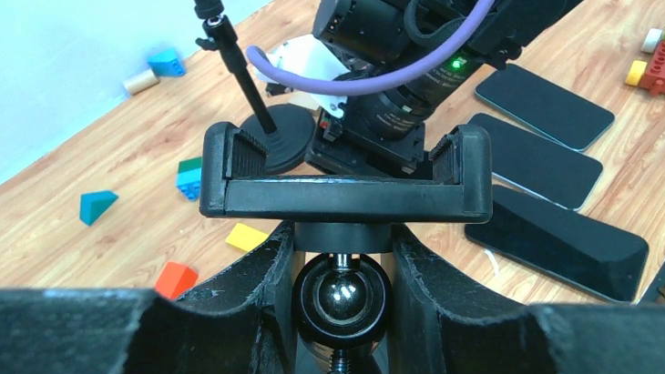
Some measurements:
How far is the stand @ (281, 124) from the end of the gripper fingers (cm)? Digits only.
37.5
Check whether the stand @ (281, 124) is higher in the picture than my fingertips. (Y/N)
Y
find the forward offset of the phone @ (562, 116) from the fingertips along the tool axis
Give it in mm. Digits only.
245
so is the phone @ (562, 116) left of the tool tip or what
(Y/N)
N
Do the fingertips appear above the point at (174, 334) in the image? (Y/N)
Y
